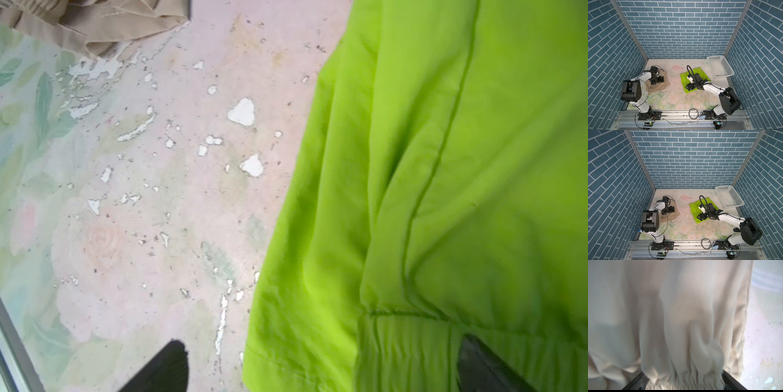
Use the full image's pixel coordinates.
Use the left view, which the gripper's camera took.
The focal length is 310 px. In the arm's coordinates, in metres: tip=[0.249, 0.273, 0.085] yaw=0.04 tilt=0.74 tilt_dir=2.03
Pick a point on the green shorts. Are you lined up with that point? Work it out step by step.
Green shorts: pixel (534, 130)
Going straight down, the gripper lands at: (350, 316)
Gap right in the image ≈ 0.079 m
Gap up in the image ≈ 0.072 m
Image right, in the arm's axes = (cos(yaw), sin(yaw)) = (cos(0.04), sin(0.04)) = (0.999, 0.040)
Image up, in the arm's axes = (-sin(yaw), cos(yaw)) = (-0.040, 0.999)
Move = gap right × image right + gap up × image up = 0.079 × (0.999, 0.040) + 0.072 × (-0.040, 0.999) = (0.076, 0.075) m
New position = tip + move = (0.249, 0.273) + (0.076, 0.075) = (0.325, 0.348) m
Distance to move = √(0.076² + 0.075²) = 0.107 m
Lined up (within 0.02 m)? 0.107 ≥ 0.02, so no
